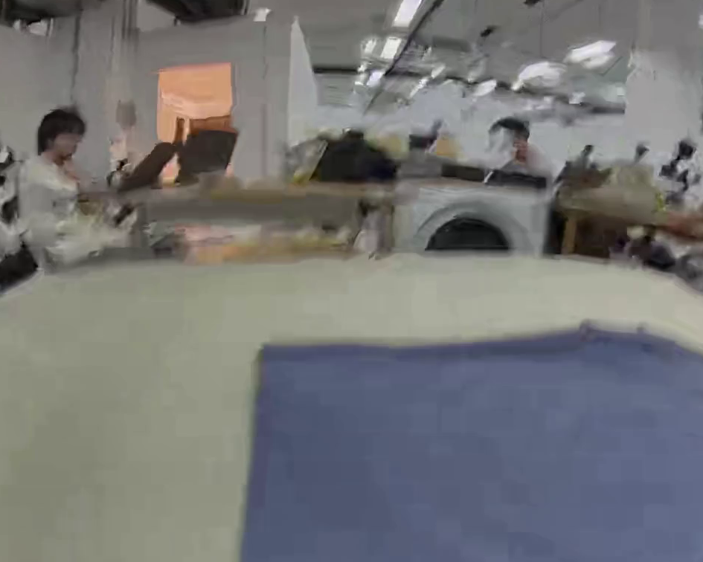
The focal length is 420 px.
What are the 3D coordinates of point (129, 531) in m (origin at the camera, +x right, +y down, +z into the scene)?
(-0.166, 0.167, 0.241)

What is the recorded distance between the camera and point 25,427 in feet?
1.162

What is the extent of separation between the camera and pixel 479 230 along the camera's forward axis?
1534 millimetres

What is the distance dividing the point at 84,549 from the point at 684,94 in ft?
25.975

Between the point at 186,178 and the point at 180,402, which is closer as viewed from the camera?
the point at 180,402

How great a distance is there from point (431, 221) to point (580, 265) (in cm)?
54.7

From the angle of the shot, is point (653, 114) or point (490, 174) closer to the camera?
point (490, 174)

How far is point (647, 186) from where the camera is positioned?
1.502 metres

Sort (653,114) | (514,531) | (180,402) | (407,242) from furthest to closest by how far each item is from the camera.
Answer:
1. (653,114)
2. (407,242)
3. (180,402)
4. (514,531)

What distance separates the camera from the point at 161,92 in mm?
5679

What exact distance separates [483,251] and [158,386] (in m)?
1.355

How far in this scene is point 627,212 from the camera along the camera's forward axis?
1.483 meters

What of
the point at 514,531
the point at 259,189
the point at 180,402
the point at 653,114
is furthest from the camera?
the point at 653,114

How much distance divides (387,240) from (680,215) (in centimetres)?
127.2

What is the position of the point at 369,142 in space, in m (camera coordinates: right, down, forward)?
(0.053, -0.474, 1.412)

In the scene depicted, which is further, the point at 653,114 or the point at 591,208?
the point at 653,114

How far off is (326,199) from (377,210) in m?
0.259

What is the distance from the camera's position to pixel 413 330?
60.3 cm

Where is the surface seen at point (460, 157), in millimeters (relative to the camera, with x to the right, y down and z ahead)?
(404, -491, 1580)

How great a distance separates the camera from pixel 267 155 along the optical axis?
240.42 inches

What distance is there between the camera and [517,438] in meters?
0.347

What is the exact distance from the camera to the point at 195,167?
147.0 cm

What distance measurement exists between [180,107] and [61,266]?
5.082 meters
